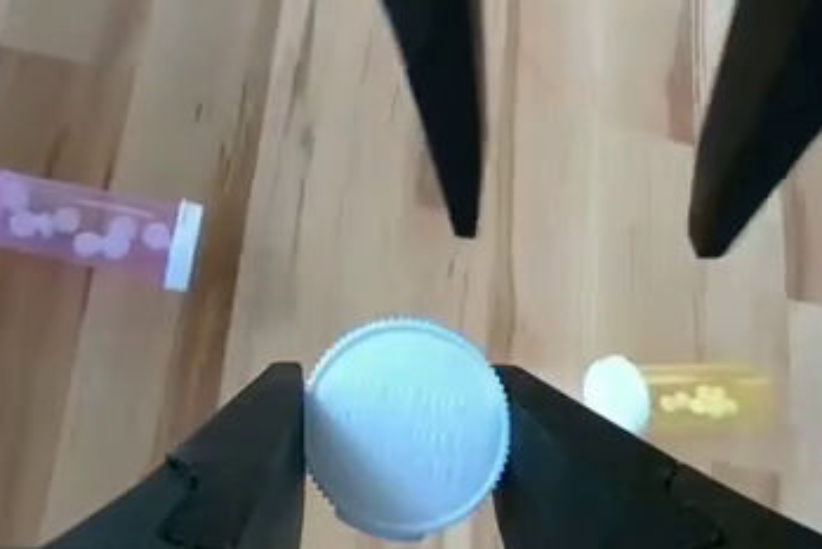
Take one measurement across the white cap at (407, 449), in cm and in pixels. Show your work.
Physical size ~ 2.6 cm
Opposite edges: (407, 319), (407, 540)
Apparent size = 540 - 319 = 221 px
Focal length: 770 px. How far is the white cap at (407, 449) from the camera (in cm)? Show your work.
Depth = focal length * physical size / apparent size = 770 * 2.6 / 221 = 9.1 cm
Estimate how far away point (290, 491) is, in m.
0.084
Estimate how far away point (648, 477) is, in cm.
7.2
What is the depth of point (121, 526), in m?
0.062
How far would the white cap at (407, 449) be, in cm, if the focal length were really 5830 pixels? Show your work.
Depth = focal length * physical size / apparent size = 5830 * 2.6 / 221 = 68.6 cm
